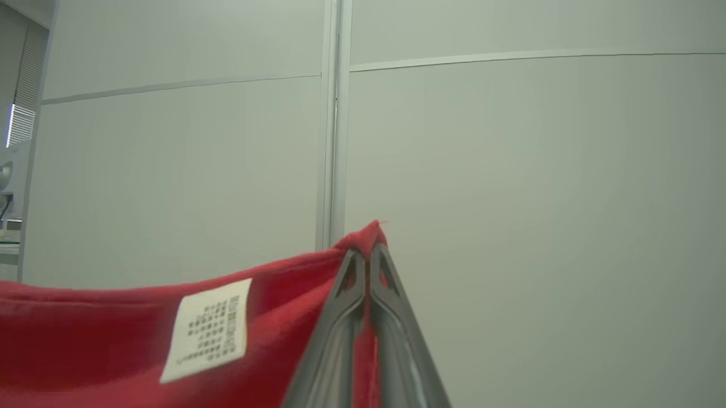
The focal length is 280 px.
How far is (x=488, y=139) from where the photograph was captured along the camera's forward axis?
63.6cm

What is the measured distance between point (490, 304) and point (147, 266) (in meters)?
0.89

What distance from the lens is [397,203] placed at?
0.66 m

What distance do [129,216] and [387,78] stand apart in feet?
2.68

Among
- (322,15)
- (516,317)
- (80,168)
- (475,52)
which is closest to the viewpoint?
(516,317)

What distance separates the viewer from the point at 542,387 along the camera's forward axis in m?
0.56

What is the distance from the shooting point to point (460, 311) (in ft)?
2.00

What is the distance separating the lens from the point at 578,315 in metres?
0.56

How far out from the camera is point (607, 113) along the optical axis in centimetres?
59.1

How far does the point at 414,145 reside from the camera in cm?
66.7

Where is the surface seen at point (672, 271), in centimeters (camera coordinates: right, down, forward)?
(63.3, 9.5, 53.6)

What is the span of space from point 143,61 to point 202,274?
2.315 ft

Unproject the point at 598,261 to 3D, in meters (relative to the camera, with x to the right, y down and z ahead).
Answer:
(0.492, 0.076, 0.566)

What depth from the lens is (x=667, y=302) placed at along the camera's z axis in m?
0.53

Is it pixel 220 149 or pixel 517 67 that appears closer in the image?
pixel 517 67

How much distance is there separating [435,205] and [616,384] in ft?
1.70

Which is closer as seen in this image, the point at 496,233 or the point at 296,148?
the point at 496,233
